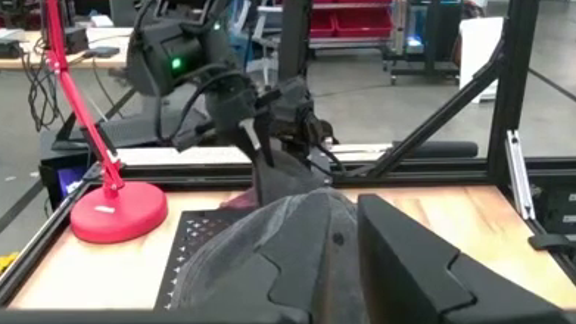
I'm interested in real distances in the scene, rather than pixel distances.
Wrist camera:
The distance separating the point at (324, 211) and the point at (37, 37) is roughly 242.1 cm.
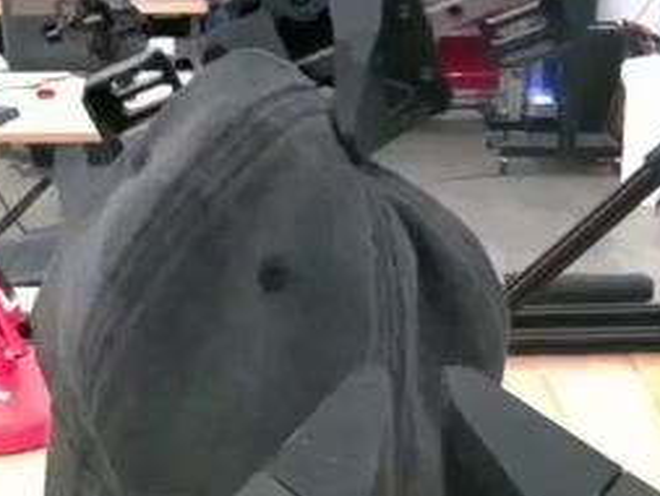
The distance separating the point at (277, 238) and the point at (496, 479) is roughly 14.3 cm.
